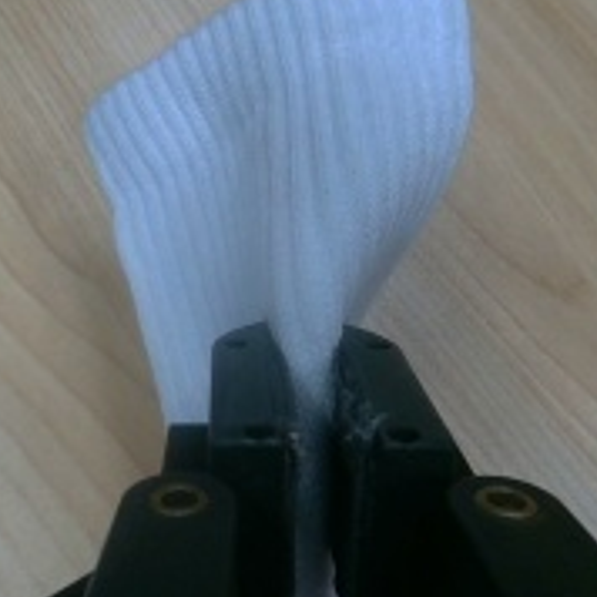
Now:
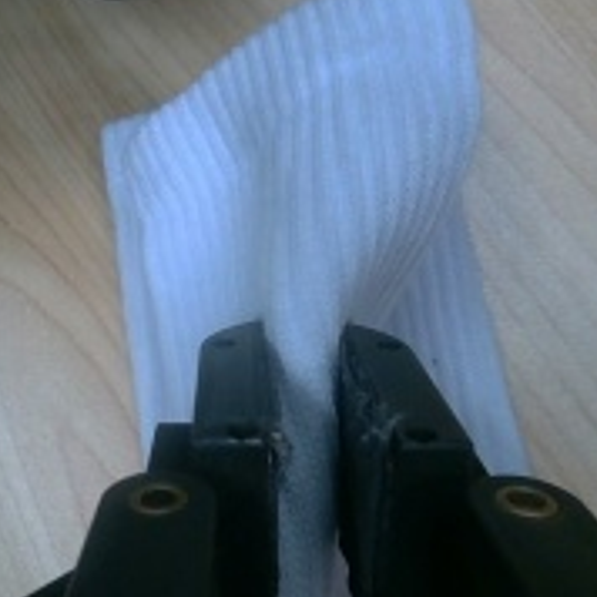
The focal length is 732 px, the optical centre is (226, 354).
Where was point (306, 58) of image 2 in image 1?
moved
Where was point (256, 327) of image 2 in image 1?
moved
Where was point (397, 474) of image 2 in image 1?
on the gripper
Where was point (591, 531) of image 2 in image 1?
on the gripper
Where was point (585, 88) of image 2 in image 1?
out of view
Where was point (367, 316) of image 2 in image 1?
moved
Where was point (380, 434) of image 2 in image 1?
on the gripper
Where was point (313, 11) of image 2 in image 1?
moved
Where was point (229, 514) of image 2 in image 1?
on the gripper
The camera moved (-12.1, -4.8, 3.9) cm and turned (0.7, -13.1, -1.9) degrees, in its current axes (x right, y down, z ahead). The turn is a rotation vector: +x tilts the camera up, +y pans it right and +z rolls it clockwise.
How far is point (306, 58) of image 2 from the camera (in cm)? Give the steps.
Same point in image 1: it moved, so can't triangulate
Depth by eye ~ 9.9 cm
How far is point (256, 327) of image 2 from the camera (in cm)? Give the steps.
Same point in image 1: it moved, so can't triangulate
Depth by eye ~ 9.6 cm
